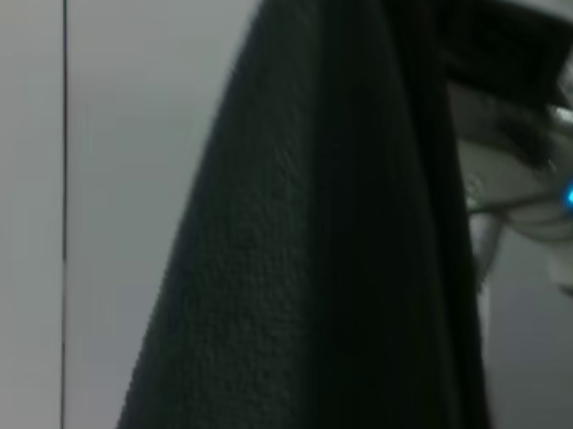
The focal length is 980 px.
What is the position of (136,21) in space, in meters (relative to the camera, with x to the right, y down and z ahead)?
(-0.137, -0.177, 0.902)

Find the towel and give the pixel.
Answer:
[305, 303]

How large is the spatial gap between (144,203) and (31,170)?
0.106 meters

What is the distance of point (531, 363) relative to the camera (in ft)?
4.736

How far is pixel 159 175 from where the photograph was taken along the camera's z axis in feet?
2.977

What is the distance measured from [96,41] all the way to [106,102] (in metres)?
0.057

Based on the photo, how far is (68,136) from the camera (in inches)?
35.47

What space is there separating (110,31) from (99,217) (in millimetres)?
171

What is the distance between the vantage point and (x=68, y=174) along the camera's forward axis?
2.954ft

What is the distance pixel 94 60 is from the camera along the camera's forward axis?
0.901 metres

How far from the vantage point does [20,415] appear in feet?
2.838

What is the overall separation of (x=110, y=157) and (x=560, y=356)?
2.676 feet

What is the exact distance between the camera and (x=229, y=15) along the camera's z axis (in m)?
0.904

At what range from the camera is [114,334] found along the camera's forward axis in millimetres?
911

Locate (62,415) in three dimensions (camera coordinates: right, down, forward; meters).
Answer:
(-0.206, 0.185, 0.905)
